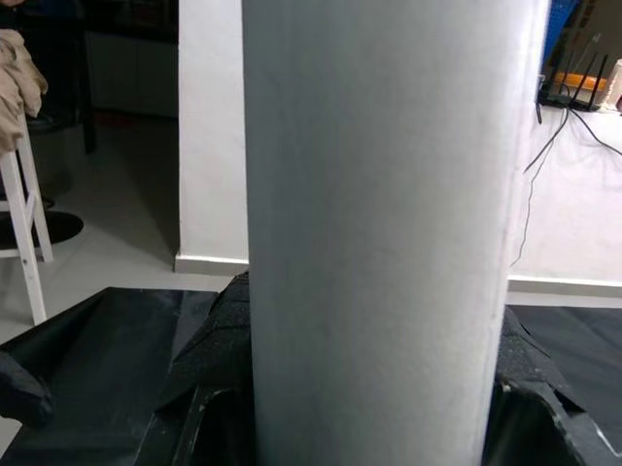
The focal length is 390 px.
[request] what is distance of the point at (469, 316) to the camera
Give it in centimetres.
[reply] It's 5.4 centimetres away.
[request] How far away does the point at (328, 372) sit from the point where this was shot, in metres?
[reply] Around 0.054 metres.
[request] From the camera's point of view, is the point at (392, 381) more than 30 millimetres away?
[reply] yes
